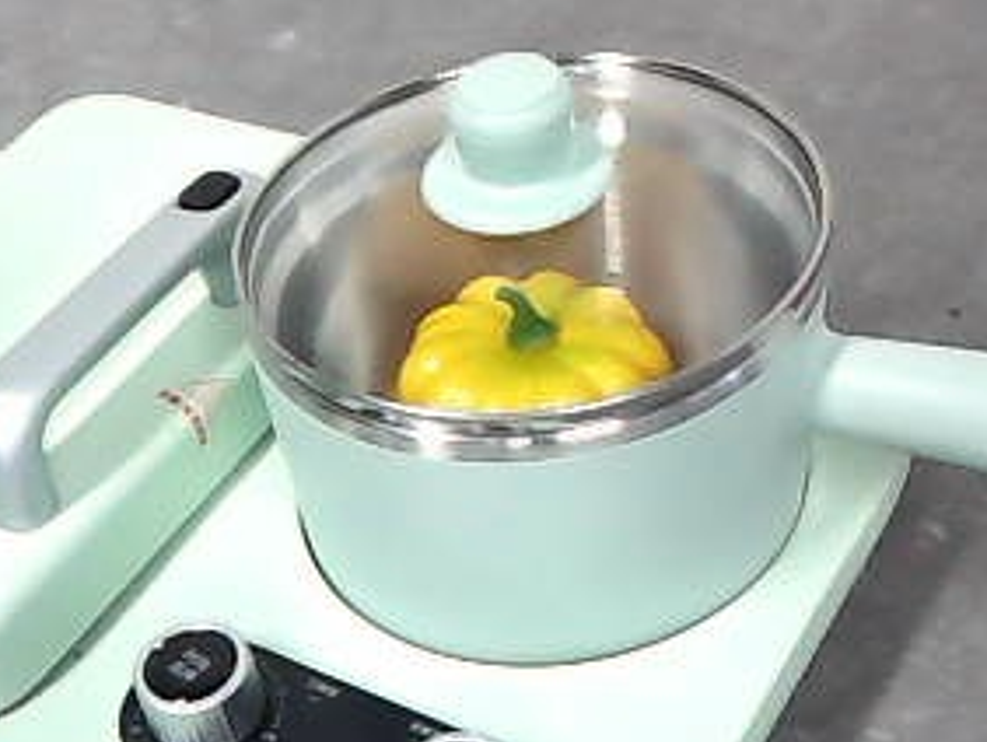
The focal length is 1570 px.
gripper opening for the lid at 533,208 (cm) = 10.4
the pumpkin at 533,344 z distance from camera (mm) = 443
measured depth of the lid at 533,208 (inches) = 15.7
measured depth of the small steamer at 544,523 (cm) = 39.5
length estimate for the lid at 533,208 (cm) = 15.3
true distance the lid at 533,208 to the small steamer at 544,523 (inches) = 3.2
